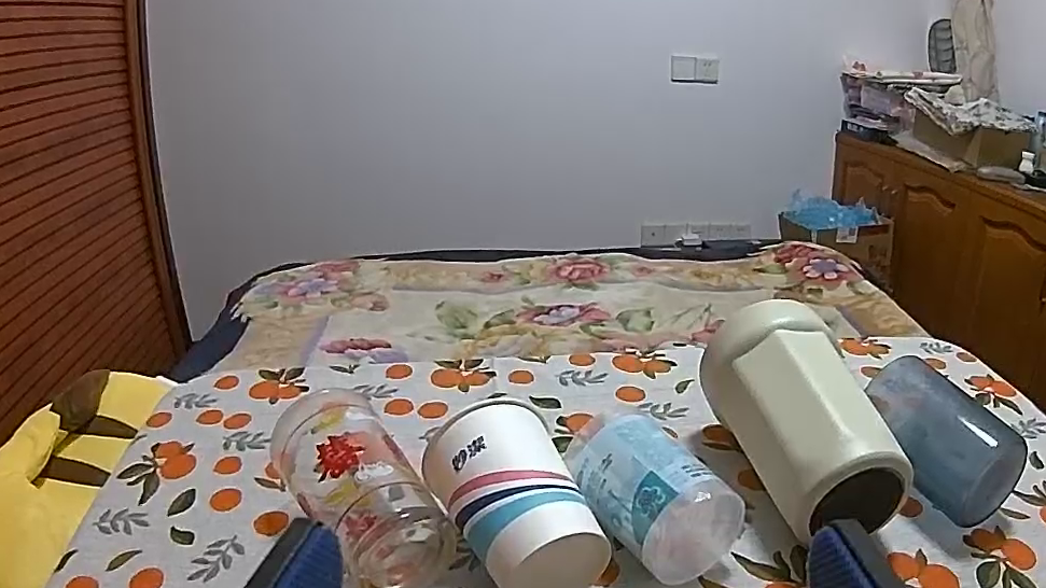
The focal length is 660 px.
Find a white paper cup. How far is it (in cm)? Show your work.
Location: (496, 470)
Edge pixels: (466, 539), (568, 471)
Apparent size = √((568 − 466)² + (539 − 471)²) = 123 px
Physical size ≈ 5.5 cm
Depth = focal length × physical size / apparent size = 660 × 5.5 / 123 = 29.5 cm
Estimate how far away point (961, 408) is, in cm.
34.0
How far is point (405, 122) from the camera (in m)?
2.054
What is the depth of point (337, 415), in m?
0.315
